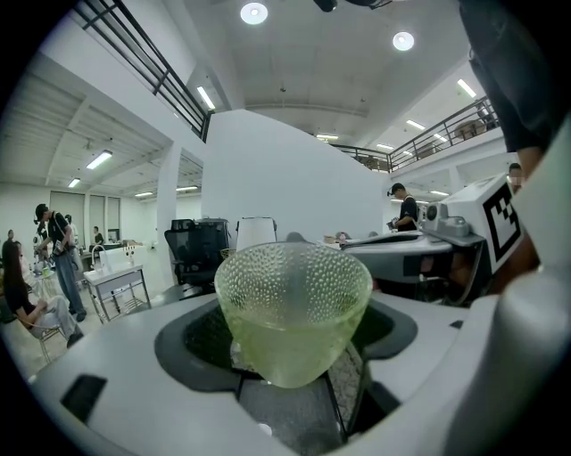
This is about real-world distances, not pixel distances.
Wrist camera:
Euclidean distance the point at (227, 152) to the point at (362, 215) - 3.22 m.
distance between the point at (314, 240) and the point at (243, 248) - 2.38 m.
lens-to-point at (314, 240) distance - 2.66 m.
dist the point at (243, 118) to the point at (376, 232) - 4.04 m.
lens-to-point at (243, 248) distance - 0.39 m.
range to the point at (243, 118) - 2.51 m.
the point at (227, 152) distance from lens - 2.53 m.
